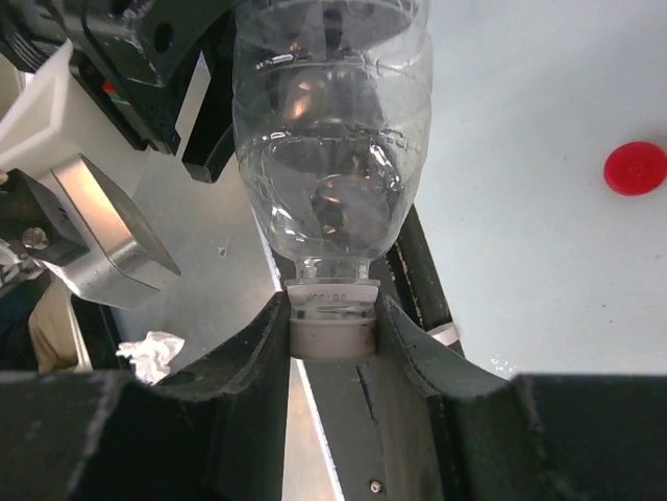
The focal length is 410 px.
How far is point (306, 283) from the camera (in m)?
0.128
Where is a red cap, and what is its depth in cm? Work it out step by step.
Position in the image: (636, 167)
Endpoints: (635, 142), (635, 194)
Span in the image = 194 - 142 = 52 px
Physical span: about 3.0 cm
Distance from the camera = focal length * physical span / span in the image = 410 * 3.0 / 52 = 23.7 cm
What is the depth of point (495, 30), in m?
0.281
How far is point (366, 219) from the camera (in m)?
0.123
